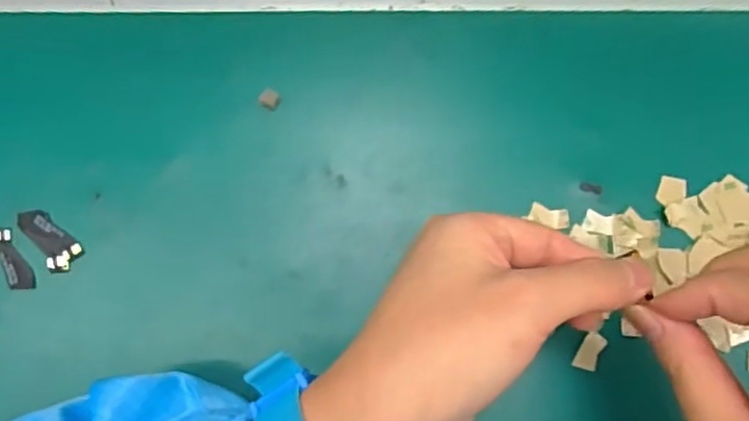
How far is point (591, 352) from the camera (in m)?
0.332
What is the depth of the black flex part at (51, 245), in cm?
34.7
